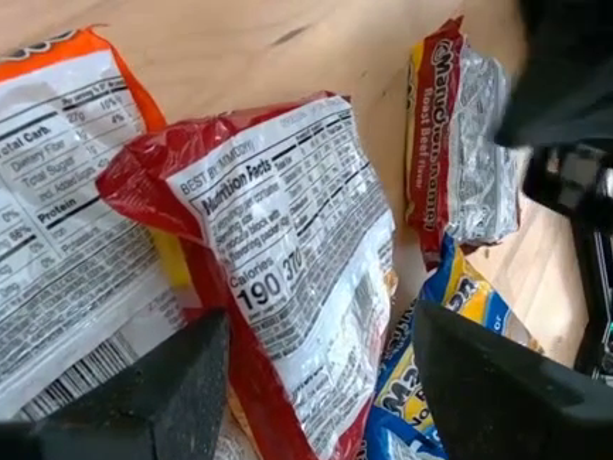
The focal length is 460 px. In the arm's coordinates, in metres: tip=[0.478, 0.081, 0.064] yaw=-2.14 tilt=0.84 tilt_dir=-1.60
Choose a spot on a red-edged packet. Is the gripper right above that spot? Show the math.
Red-edged packet: at (289, 269)
Going straight down, the gripper lands at: (268, 328)
Error right in the picture ≈ 0.009 m
Error up in the picture ≈ 0.015 m
Picture right, in the arm's axes = (cos(yaw), sin(yaw)) = (cos(-2.14), sin(-2.14)) = (-0.539, -0.842)
Picture up, in the arm's axes = (-sin(yaw), cos(yaw)) = (0.842, -0.539)
Move = error right · picture right + error up · picture up = 0.009 · (-0.539, -0.842) + 0.015 · (0.842, -0.539) = (0.008, -0.016) m
Target = tip + move = (0.478, 0.081) + (0.008, -0.016) = (0.486, 0.065) m
Distance to move = √(0.008² + (-0.016)²) = 0.018 m
Lined up (within 0.02 m)? 0.018 < 0.02, so yes
